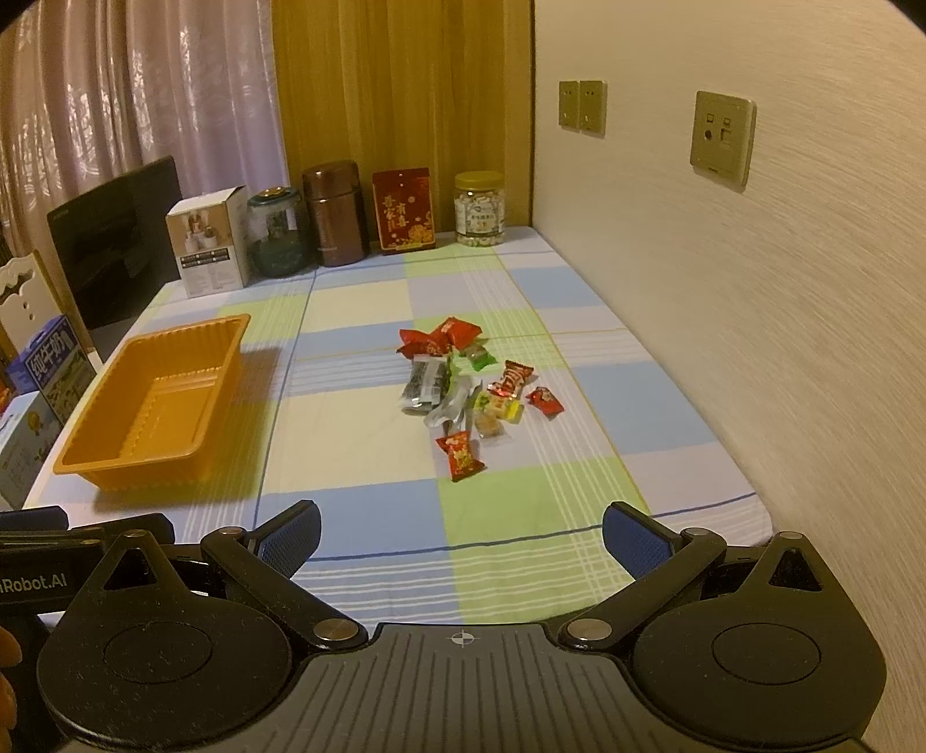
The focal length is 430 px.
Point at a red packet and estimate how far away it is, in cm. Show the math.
Location: (460, 456)
Edge pixels: (451, 433), (470, 476)
Span in pixels = sqrt((470 - 451)^2 + (476 - 433)^2) = 47 px
Actual span ≈ 4.6 cm
Distance = focal length * actual span / span in pixels = 430 * 4.6 / 47 = 42.1 cm
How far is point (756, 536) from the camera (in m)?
0.315
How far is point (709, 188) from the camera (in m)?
0.350
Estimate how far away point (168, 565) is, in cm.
6.4
